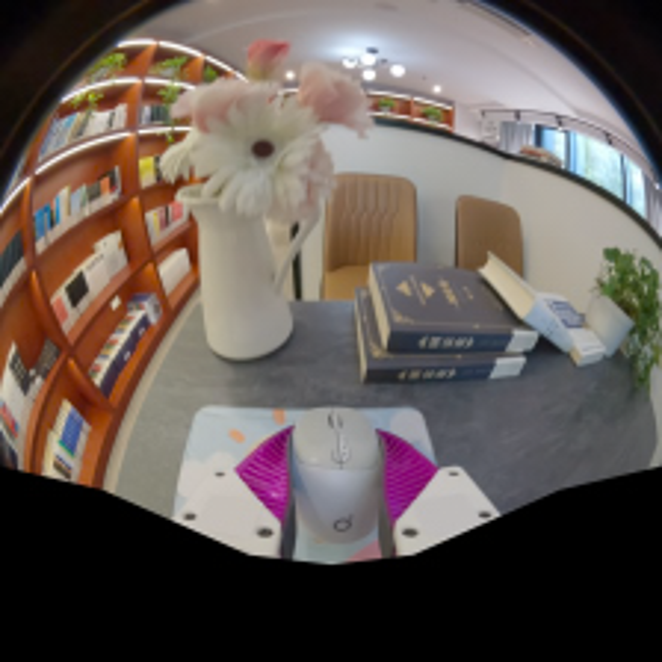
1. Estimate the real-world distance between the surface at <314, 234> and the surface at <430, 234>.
They're about 23.9 inches apart.
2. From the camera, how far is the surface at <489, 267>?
I'd estimate 14.6 inches.
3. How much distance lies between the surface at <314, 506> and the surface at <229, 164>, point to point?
I'd say 9.2 inches.
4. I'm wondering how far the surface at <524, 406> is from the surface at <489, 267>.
About 9.2 inches apart.
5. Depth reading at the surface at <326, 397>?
11.2 inches or so.
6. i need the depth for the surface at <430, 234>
Its depth is about 48.6 inches.
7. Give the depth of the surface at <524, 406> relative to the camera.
Approximately 10.3 inches.
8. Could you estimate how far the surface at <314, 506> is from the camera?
Depth: 4.4 inches.
